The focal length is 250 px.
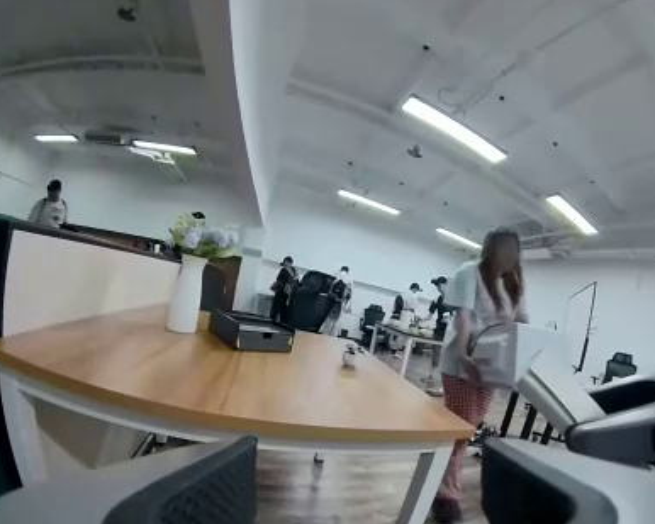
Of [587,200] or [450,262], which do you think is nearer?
[587,200]

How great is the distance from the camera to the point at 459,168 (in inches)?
143.26

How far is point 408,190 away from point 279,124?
271.5cm

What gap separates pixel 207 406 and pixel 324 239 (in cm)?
541.7

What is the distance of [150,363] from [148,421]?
15.2cm

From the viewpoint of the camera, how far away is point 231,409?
0.356 m

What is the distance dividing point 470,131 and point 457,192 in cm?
258.4

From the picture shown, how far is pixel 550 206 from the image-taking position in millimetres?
3604

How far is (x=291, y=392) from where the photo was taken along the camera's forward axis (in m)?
0.480

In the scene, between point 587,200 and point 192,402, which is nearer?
point 192,402

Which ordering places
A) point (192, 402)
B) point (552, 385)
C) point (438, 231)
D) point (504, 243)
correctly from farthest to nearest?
point (438, 231) → point (504, 243) → point (192, 402) → point (552, 385)

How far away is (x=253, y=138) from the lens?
2.559 m

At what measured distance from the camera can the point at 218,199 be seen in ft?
17.476

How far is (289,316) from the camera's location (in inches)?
77.13

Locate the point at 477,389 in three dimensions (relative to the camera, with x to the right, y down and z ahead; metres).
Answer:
(0.738, 0.613, 1.020)

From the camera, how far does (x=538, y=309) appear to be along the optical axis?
160.30 inches

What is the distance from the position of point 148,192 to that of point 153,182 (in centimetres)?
23.1

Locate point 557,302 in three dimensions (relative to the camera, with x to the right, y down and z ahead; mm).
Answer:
(4438, 588, 3766)

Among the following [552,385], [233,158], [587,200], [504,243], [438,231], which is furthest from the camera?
[438,231]

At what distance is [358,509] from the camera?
2.721 ft

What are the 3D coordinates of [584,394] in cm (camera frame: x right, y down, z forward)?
(20.9, 9.9, 12.7)

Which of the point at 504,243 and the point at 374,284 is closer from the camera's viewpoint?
the point at 504,243

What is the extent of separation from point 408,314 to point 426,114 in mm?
2573
